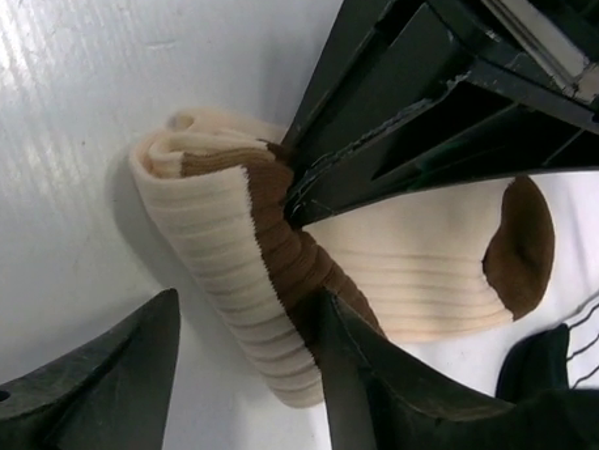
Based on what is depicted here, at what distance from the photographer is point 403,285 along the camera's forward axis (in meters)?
0.207

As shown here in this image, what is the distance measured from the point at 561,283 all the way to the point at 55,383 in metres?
0.281

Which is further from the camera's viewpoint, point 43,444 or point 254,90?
point 254,90

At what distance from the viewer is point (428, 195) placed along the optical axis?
21.3 centimetres

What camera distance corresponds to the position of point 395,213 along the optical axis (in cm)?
20.6

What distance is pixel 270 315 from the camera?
0.145m

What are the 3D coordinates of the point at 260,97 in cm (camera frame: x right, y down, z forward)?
(-1.3, -4.4, 17.7)

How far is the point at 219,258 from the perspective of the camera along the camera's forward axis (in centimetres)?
13.7

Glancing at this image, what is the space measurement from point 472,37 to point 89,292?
0.117m

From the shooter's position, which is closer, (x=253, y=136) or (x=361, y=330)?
(x=361, y=330)

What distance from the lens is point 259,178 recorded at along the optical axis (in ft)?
0.450

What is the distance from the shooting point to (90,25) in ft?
0.471

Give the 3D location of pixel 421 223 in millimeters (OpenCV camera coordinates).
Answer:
(49, -1, 211)

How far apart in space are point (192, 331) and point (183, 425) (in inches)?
1.20

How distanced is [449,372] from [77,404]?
0.652 feet

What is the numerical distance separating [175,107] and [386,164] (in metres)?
0.067

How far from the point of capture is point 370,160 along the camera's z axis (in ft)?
0.492

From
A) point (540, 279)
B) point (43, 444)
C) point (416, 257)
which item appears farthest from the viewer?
point (540, 279)

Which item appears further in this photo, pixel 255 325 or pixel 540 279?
pixel 540 279

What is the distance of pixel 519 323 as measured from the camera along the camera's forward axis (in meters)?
0.270

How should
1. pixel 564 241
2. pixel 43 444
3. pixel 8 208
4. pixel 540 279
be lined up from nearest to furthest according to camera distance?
1. pixel 43 444
2. pixel 8 208
3. pixel 540 279
4. pixel 564 241

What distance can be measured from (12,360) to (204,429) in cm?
6.5

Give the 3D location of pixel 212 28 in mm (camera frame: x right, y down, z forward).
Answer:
(-28, -64, 166)
